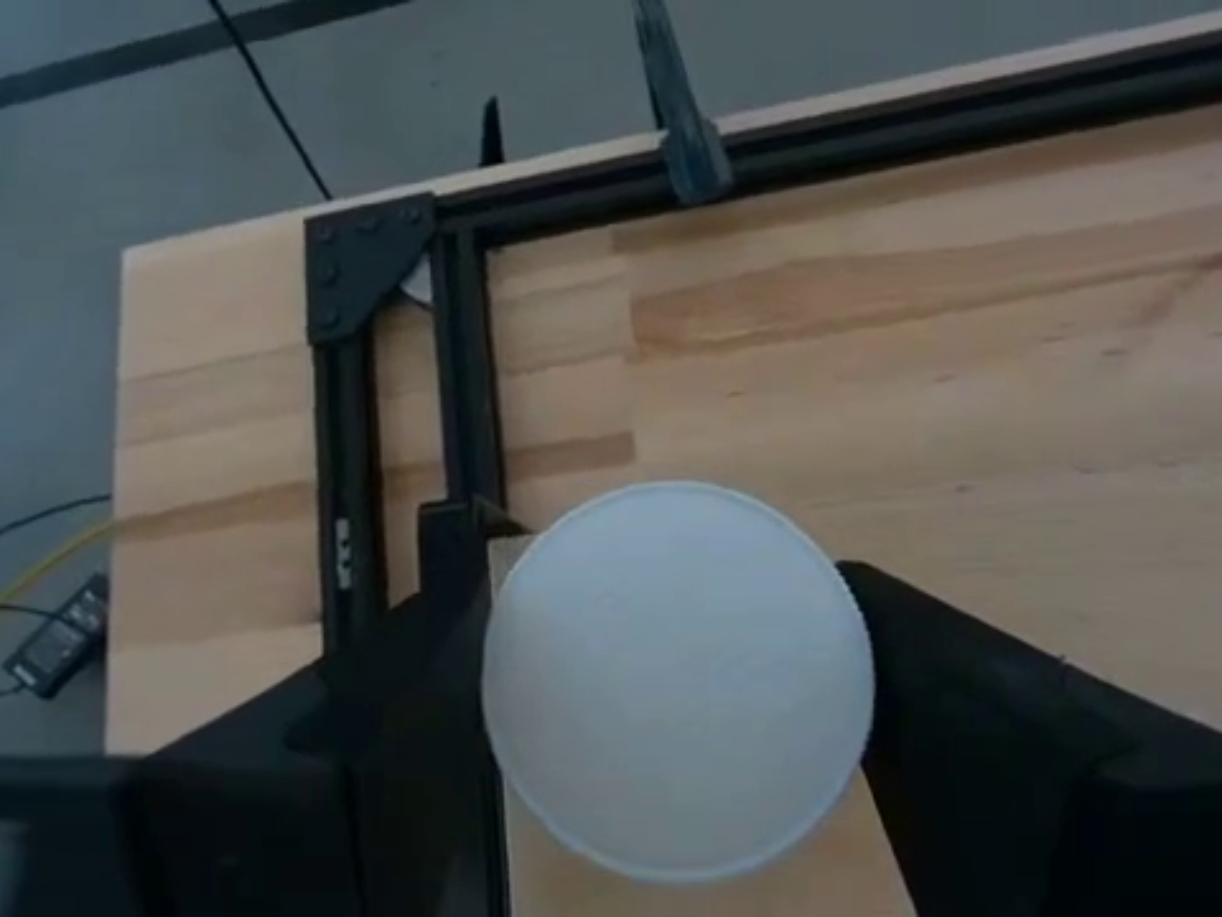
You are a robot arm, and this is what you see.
**How much is the width of the white cap? Answer in inches.**
about 1.7 inches

